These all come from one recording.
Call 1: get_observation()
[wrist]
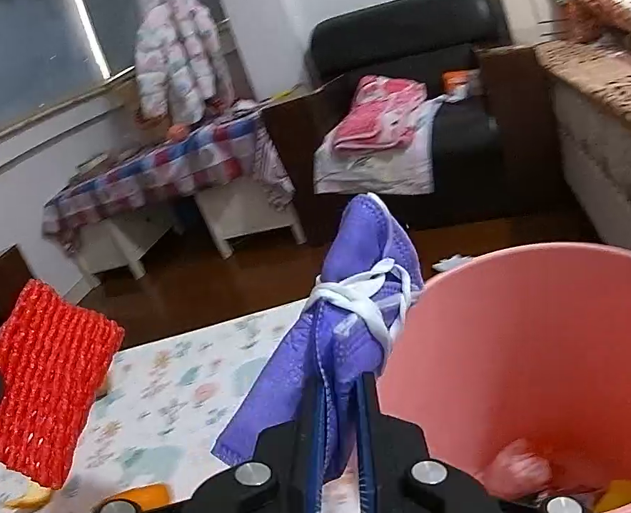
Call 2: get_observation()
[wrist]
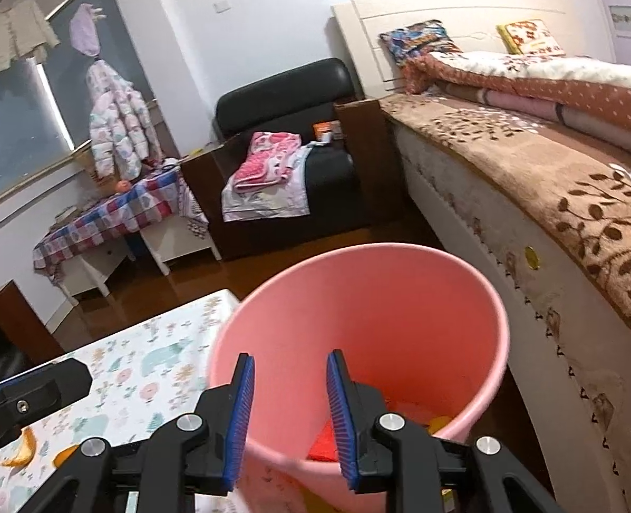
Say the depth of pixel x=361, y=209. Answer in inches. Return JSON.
{"answer_in": 55}
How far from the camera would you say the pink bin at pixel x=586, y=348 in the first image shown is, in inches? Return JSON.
{"answer_in": 11}
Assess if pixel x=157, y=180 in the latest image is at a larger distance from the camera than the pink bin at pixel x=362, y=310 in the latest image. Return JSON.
{"answer": true}
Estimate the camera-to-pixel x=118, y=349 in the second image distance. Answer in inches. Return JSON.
{"answer_in": 13}
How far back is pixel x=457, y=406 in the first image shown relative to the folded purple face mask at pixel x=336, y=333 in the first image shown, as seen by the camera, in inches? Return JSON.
{"answer_in": 8}
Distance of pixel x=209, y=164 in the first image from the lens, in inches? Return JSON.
{"answer_in": 62}
